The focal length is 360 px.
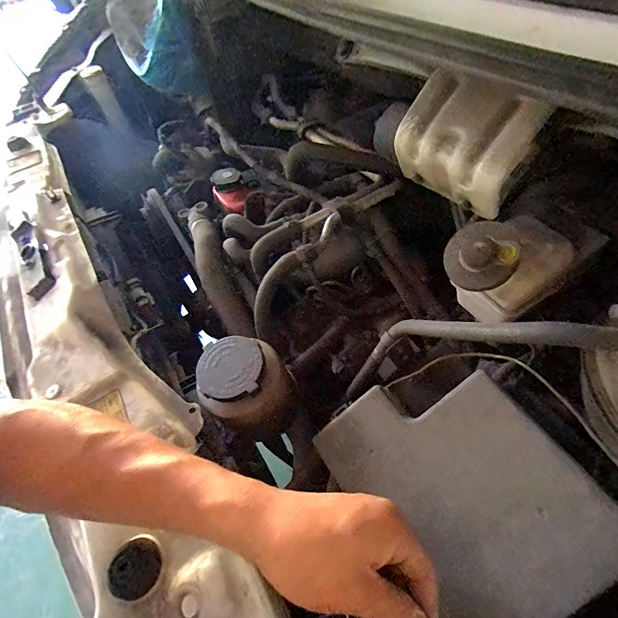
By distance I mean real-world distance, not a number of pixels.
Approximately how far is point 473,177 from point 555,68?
10.6 centimetres

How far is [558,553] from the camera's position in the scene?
240 millimetres

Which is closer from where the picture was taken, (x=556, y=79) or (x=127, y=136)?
(x=556, y=79)

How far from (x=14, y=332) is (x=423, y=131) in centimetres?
58.0

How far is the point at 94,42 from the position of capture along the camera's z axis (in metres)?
1.05

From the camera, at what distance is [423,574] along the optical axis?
218 mm

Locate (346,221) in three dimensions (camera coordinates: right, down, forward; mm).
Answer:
(58, -130, 557)

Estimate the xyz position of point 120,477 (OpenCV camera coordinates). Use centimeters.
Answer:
(-12.3, 11.0, 23.4)

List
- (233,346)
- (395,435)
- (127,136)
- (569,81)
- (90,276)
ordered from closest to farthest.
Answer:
(569,81) → (395,435) → (233,346) → (90,276) → (127,136)

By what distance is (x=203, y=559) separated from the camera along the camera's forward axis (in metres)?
0.28

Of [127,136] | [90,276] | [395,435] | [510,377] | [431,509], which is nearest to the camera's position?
[431,509]

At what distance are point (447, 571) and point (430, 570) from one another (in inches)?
2.33

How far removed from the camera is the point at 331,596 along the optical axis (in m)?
0.19

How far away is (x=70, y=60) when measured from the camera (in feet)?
3.65

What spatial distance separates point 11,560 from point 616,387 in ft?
6.21

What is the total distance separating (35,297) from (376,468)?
1.576 ft

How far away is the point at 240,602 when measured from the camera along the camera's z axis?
0.27m

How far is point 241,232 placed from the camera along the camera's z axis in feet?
2.00

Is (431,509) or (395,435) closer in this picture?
(431,509)

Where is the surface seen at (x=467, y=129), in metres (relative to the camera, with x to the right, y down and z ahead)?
(0.137, -0.153, 0.317)

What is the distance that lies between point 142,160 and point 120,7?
0.38 metres

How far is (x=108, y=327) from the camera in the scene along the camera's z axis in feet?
1.53
